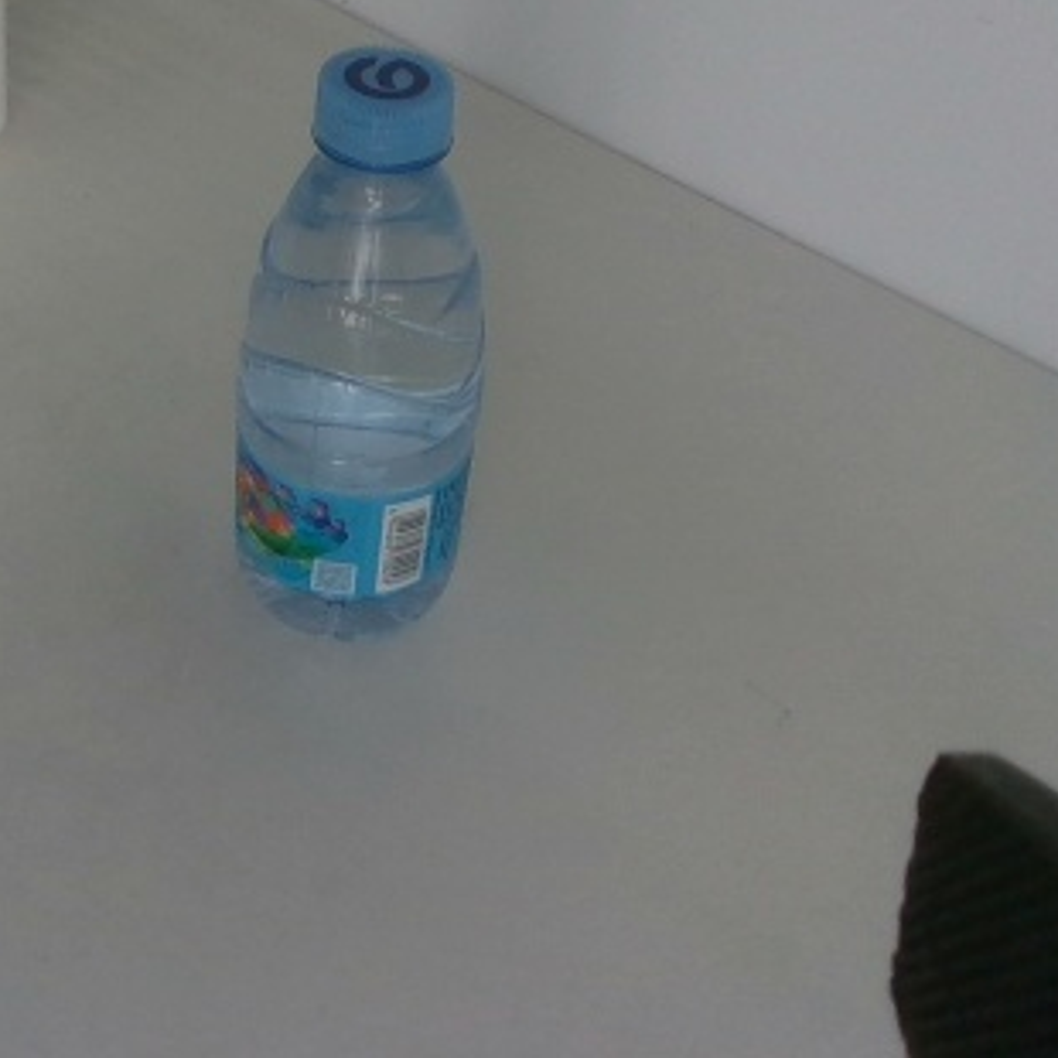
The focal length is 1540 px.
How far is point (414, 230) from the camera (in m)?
0.358
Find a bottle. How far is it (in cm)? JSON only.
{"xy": [370, 325], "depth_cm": 36.5}
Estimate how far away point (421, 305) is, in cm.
36.6
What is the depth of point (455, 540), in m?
0.431
